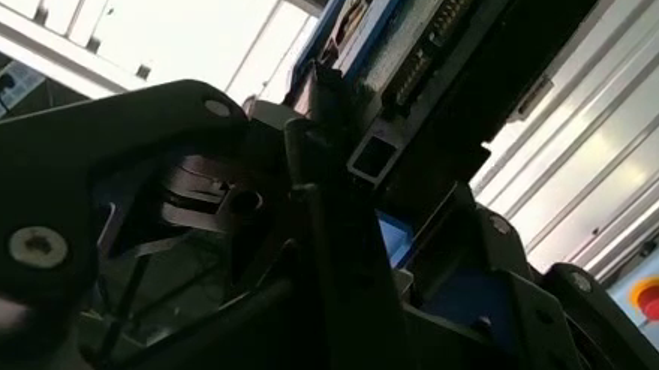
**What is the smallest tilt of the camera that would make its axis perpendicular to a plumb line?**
57°.

